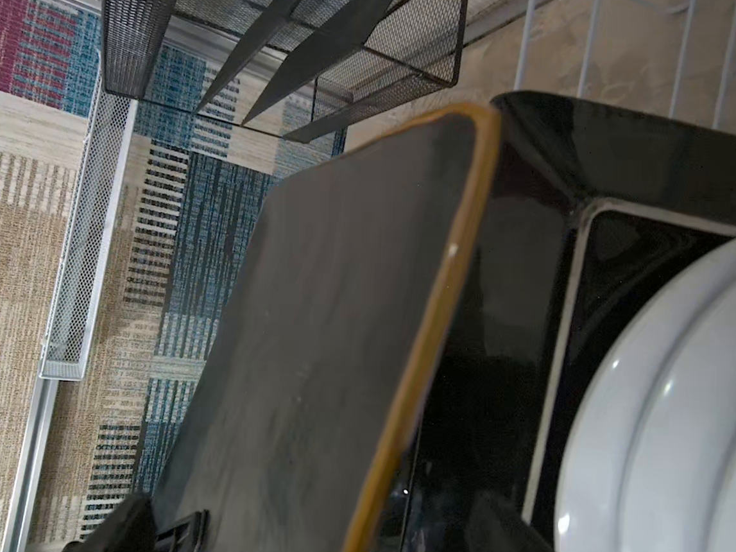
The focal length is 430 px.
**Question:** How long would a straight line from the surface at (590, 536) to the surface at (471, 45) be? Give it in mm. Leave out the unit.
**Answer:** 497

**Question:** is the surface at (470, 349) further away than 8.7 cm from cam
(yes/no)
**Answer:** Yes

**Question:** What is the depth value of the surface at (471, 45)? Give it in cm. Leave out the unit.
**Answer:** 52.3

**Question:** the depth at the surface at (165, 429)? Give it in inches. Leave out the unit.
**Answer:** 27.1

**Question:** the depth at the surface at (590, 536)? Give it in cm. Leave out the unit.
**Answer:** 15.8

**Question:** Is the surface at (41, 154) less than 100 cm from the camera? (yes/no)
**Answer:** Yes

